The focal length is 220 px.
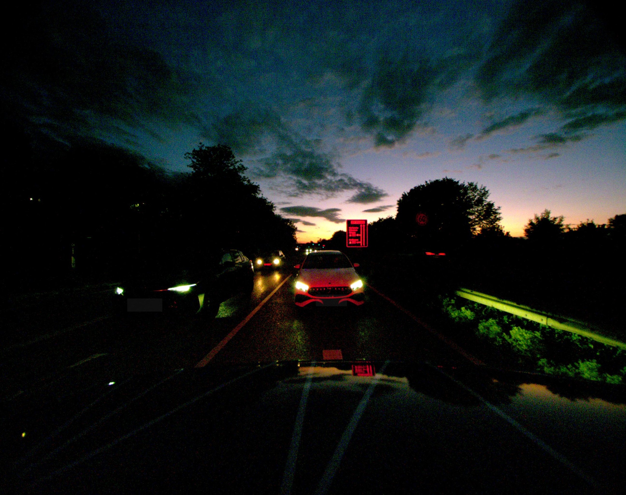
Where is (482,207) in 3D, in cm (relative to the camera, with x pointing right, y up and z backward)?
(2198, 558, -2877)

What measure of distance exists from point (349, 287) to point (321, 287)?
2.13ft

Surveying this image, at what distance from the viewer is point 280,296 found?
25.5 feet

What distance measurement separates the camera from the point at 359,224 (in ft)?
85.9

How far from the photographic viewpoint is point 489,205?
2877cm

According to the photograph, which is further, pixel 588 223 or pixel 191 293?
pixel 588 223

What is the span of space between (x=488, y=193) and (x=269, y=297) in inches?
1354

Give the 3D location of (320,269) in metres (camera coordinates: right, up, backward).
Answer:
(0.21, -0.70, -7.71)

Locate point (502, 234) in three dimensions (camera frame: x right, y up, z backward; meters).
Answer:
(52.00, 4.35, -60.60)

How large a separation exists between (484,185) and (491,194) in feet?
5.25

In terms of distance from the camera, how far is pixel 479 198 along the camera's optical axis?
30505 mm

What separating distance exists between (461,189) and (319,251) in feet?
123

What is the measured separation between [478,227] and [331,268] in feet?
99.6

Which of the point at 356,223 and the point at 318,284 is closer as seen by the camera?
the point at 318,284

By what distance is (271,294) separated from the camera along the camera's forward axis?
8.07m

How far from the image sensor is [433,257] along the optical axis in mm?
22166

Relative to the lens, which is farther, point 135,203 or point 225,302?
point 135,203

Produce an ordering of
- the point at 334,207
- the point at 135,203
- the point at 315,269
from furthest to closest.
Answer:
the point at 135,203 > the point at 334,207 > the point at 315,269

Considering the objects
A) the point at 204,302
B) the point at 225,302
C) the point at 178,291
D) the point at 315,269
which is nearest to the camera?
the point at 178,291

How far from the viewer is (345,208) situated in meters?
25.8

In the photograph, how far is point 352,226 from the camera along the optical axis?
2618cm

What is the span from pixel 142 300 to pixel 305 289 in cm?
317

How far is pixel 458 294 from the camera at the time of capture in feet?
14.9
